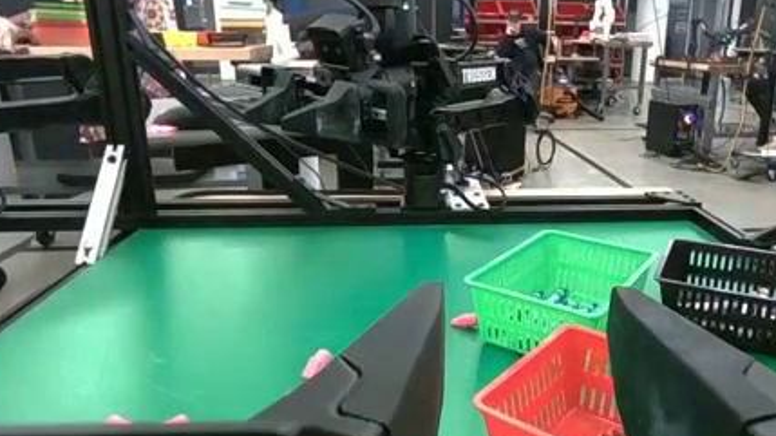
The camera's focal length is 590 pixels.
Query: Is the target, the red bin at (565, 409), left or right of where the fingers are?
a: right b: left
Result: a: right
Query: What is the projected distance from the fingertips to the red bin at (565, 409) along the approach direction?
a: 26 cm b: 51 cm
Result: a: 26 cm
